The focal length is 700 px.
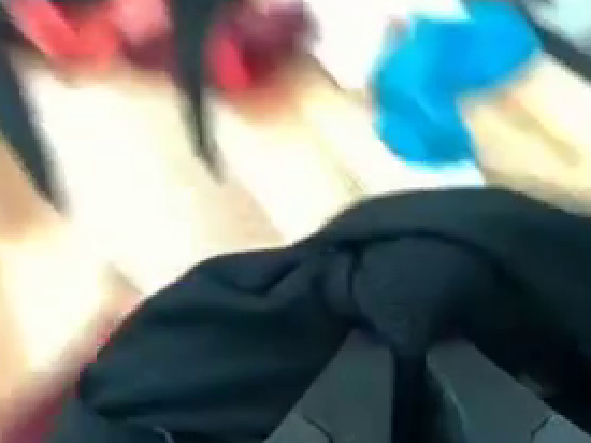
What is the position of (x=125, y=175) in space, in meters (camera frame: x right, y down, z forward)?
(-0.098, -0.027, 0.413)

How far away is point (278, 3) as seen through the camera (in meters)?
0.439

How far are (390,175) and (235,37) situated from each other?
0.440 ft

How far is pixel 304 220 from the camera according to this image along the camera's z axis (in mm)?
352

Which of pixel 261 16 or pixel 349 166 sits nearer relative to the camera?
pixel 349 166

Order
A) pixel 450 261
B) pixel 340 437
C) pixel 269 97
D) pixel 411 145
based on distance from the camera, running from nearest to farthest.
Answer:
pixel 340 437
pixel 450 261
pixel 411 145
pixel 269 97

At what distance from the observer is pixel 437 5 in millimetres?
450

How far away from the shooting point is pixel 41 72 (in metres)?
0.515

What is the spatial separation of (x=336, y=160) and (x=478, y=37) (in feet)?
0.352

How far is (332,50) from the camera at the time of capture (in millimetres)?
433

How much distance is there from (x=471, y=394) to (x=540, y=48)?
354mm

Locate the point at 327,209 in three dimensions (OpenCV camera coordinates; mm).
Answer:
(17, -6, 353)

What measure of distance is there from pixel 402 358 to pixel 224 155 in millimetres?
318

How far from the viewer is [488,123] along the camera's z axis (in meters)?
0.364

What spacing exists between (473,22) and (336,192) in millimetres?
130

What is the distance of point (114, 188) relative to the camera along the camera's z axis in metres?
0.407

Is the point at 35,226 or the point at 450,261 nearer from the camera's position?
the point at 450,261

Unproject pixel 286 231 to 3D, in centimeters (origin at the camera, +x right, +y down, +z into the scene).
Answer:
(-0.4, 0.5, 35.0)

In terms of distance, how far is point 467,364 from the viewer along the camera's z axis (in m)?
0.088

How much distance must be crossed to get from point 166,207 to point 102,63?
169 mm

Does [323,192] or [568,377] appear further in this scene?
[323,192]

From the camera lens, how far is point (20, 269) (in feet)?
1.252

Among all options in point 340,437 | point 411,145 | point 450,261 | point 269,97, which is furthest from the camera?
point 269,97
